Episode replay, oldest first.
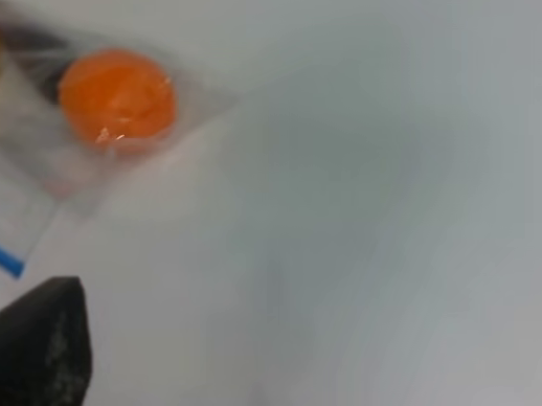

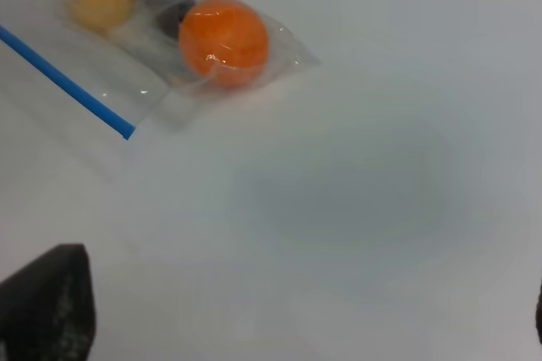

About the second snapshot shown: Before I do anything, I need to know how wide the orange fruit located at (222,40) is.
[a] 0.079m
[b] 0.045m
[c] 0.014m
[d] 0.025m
[a] 0.079m
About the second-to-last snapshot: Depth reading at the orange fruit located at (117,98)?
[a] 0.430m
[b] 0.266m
[a] 0.430m
